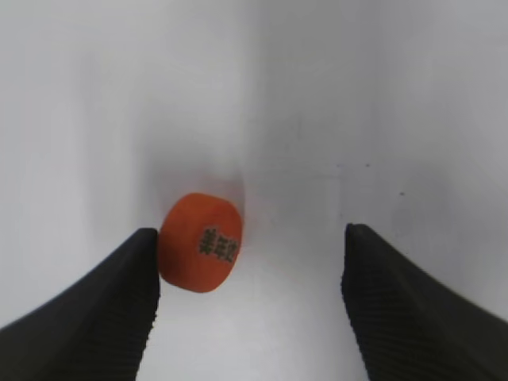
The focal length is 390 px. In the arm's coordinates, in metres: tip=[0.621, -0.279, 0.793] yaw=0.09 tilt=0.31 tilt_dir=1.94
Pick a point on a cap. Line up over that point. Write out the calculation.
Cap: at (200, 242)
Spot straight below the gripper: (255, 244)
Offset right in the image ~ -0.014 m
Offset up in the image ~ 0.007 m
Image right, in the arm's axes = (cos(yaw), sin(yaw)) = (cos(0.09), sin(0.09)) = (0.996, 0.090)
Image up, in the arm's axes = (-sin(yaw), cos(yaw)) = (-0.090, 0.996)
Move = offset right * image right + offset up * image up = -0.014 * (0.996, 0.090) + 0.007 * (-0.090, 0.996) = (-0.015, 0.006) m
Goal = tip + move = (0.621, -0.279) + (-0.015, 0.006) = (0.606, -0.273) m
Length of the move = sqrt((-0.015)**2 + 0.006**2) = 0.016 m
Lined up before moving (within 0.02 m)? 0.016 < 0.02, so yes
